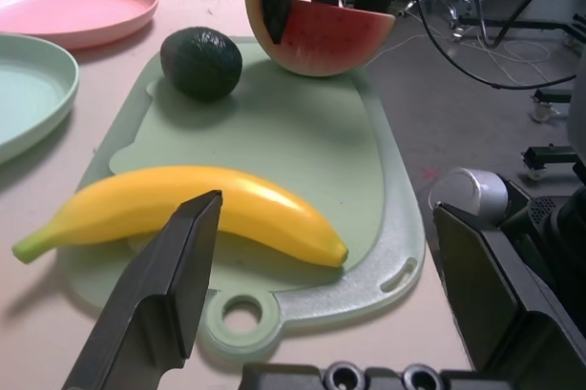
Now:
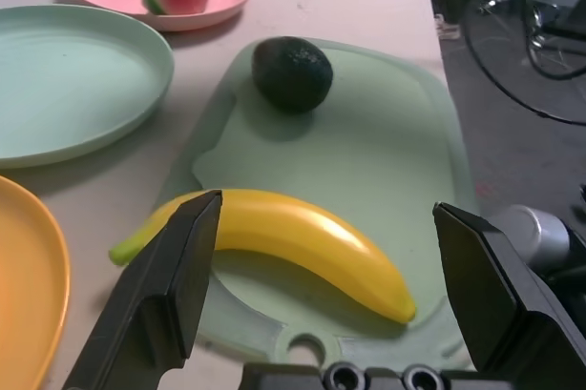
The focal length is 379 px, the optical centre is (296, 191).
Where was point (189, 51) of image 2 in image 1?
[103, 62]
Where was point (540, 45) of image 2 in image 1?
[460, 35]
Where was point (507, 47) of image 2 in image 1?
[431, 41]
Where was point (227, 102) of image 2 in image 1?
[143, 102]
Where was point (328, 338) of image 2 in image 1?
[264, 295]
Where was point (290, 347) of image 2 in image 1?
[226, 311]
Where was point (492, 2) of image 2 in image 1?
[410, 4]
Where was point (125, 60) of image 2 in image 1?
[30, 78]
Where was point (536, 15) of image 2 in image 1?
[451, 10]
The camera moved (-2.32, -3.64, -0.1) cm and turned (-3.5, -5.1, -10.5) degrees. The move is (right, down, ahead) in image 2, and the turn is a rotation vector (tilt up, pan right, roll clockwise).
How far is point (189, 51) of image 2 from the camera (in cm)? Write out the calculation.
Match in image 1: (103, 62)
Lens distortion: small
With the camera's turn undone = (103, 62) rotated by (3.5, 5.1, 10.5) degrees = (167, 11)
Disparity in y = 11 - 51 = -40 px
Pixels from centre = 11 - 191 = -180 px
Depth = (focal length * move down - pixels from centre * move ahead) / disparity = (379 * (-3.64) - (-180) * (-0.1)) / (-40) = (-1379.56 - 18) / (-40) = -1397.56 / (-40) = 34.9 cm
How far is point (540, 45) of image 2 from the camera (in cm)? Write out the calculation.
Match in image 1: (460, 35)
Lens distortion: small
With the camera's turn undone = (460, 35) rotated by (3.5, 5.1, 10.5) degrees = (537, 38)
Disparity in y = 38 - 45 = -7 px, too small to triangulate
Depth by eye ≈ 221.7 cm
